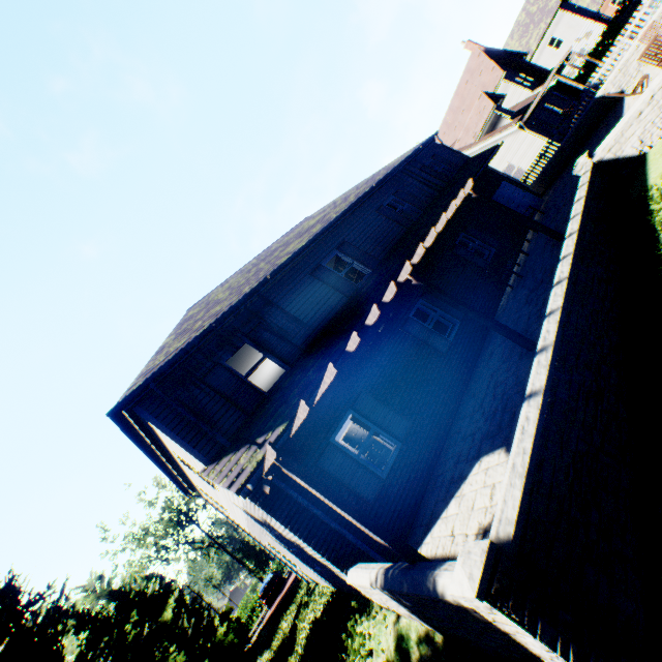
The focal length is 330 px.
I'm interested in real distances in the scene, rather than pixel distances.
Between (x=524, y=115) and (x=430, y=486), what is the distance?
2742 cm

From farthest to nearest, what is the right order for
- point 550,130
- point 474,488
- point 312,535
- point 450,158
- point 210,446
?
point 550,130 > point 450,158 > point 210,446 > point 312,535 > point 474,488

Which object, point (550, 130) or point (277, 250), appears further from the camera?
point (550, 130)

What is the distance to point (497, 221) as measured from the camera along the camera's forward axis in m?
15.5

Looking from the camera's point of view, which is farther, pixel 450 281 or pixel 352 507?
pixel 450 281

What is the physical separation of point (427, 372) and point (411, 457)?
2.63 metres

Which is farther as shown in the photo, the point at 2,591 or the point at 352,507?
the point at 2,591

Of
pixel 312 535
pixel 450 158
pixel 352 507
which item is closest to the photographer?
pixel 352 507

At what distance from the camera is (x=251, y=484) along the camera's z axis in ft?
19.7

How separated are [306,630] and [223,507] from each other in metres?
4.97

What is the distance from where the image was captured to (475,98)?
32531 millimetres

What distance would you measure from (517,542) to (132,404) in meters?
7.81

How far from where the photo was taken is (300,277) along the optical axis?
11102 millimetres

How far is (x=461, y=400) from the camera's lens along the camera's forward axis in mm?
9508

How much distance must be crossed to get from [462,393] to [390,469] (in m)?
3.29

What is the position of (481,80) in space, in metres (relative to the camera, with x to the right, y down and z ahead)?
(14.40, -24.00, 31.67)

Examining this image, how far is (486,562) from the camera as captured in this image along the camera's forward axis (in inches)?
105

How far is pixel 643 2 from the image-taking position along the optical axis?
14.3 meters

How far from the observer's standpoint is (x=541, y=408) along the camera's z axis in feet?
12.1

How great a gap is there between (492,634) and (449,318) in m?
9.17

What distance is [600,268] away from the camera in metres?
5.59

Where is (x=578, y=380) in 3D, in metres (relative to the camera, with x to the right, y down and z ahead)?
(3.04, 0.60, 4.06)

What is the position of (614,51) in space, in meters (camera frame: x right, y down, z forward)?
(13.31, -13.12, 15.52)
